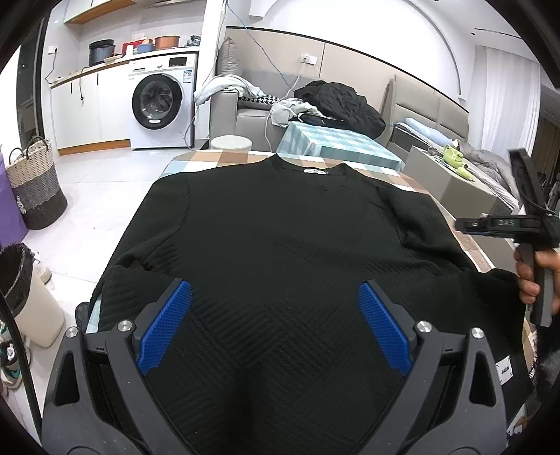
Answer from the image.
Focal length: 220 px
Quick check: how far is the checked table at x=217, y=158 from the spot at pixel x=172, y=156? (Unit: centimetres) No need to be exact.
164 centimetres or so.
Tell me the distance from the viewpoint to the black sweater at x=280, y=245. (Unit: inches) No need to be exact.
Maybe 12 inches.
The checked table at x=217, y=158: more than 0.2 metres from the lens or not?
yep
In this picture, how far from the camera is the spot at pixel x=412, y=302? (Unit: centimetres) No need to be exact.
The camera is 23 centimetres from the spot at pixel x=412, y=302.
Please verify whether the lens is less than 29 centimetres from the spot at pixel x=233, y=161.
nope
